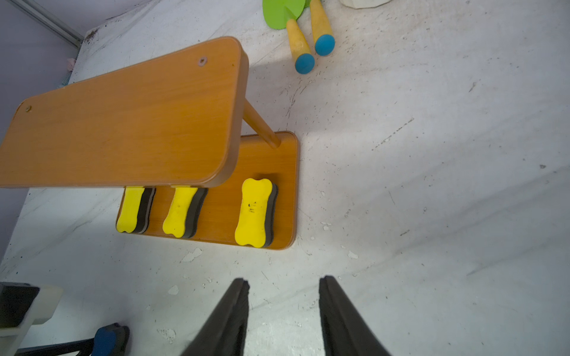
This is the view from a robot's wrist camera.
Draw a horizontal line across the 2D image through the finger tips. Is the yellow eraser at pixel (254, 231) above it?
yes
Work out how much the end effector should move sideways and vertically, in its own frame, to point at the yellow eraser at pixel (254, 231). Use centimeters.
left 3.1 / down 6.1
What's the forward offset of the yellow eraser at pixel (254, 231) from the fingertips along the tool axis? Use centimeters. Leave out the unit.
10.5
